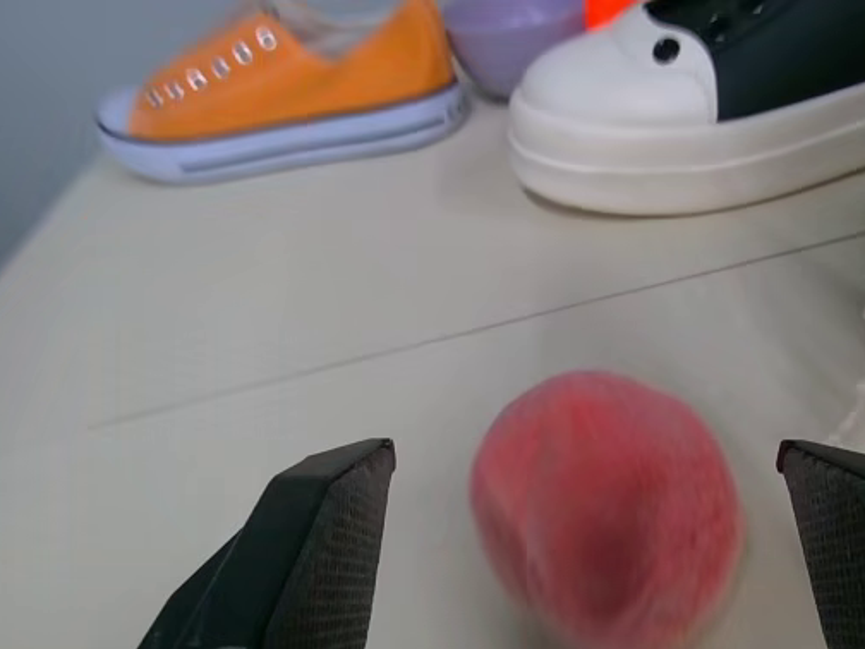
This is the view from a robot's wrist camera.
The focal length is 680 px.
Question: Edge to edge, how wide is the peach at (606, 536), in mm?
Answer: Best guess: 63 mm.

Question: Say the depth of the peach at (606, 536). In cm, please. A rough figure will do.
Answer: Depth: 14 cm.

